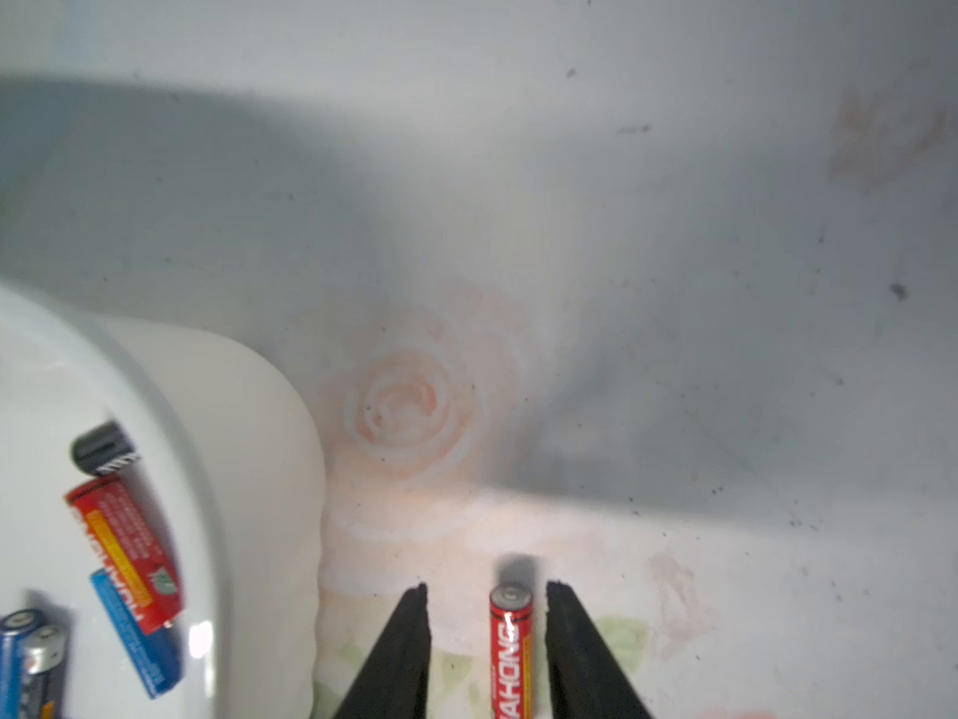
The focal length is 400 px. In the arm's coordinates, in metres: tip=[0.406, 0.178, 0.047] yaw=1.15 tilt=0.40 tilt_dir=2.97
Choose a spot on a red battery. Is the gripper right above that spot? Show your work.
Red battery: at (509, 647)
Where the gripper would land: (485, 531)
Offset right in the image ≈ 0.008 m
Offset up in the image ≈ -0.027 m
Image right, in the arm's axes = (cos(yaw), sin(yaw)) = (cos(1.15), sin(1.15)) = (0.408, 0.913)
Image up, in the arm's axes = (-sin(yaw), cos(yaw)) = (-0.913, 0.408)
Move = offset right × image right + offset up × image up = 0.008 × (0.408, 0.913) + (-0.027) × (-0.913, 0.408) = (0.028, -0.004) m
New position = tip + move = (0.406, 0.178) + (0.028, -0.004) = (0.434, 0.174) m
Distance to move = √(0.028² + (-0.004)²) = 0.028 m
Lined up (within 0.02 m)? 0.028 ≥ 0.02, so no
